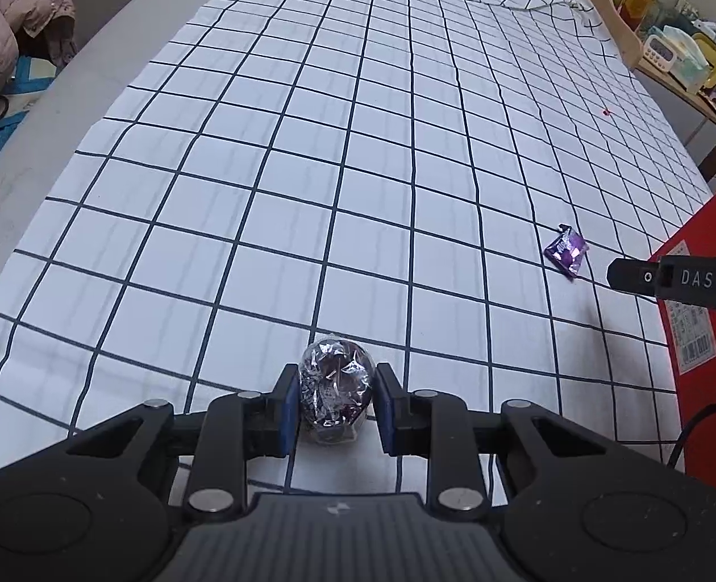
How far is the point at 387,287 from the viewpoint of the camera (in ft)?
0.74

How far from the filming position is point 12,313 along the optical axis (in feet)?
0.52

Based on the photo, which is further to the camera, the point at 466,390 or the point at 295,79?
the point at 295,79

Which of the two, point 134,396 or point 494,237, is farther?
point 494,237

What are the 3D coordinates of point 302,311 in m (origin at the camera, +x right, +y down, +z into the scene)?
(-0.027, 0.010, 0.206)

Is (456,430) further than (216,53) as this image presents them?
No

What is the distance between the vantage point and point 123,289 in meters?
0.18

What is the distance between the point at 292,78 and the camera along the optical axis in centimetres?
30.4

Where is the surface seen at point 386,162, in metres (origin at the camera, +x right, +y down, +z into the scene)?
(0.020, -0.086, 0.277)

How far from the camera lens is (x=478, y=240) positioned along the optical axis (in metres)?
0.26

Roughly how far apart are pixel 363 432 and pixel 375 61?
0.32 meters

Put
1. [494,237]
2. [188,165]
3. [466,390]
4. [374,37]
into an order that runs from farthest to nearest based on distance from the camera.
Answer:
[374,37]
[494,237]
[188,165]
[466,390]

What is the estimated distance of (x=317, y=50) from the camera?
0.33m

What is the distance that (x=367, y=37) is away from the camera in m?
0.37

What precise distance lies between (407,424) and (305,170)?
19.0 cm

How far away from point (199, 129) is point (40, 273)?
0.14m

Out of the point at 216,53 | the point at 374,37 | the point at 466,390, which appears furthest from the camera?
the point at 374,37

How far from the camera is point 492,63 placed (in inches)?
16.54

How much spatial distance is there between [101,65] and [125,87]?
4.8 cm

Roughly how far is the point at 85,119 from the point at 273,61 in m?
0.16

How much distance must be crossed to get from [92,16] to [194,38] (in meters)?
0.87

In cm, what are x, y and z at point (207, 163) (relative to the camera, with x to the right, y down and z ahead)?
(-9.1, -7.7, 23.7)

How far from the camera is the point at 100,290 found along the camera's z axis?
18.0 centimetres
